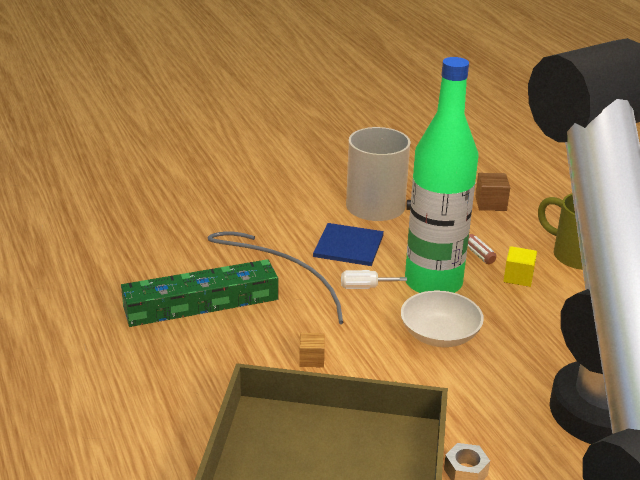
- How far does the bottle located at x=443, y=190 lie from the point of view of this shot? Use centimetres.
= 115.5
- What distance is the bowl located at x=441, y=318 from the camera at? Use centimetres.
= 119.1
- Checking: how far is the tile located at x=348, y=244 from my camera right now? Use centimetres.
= 132.3
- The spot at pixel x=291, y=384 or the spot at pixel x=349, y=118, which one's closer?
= spot at pixel x=291, y=384
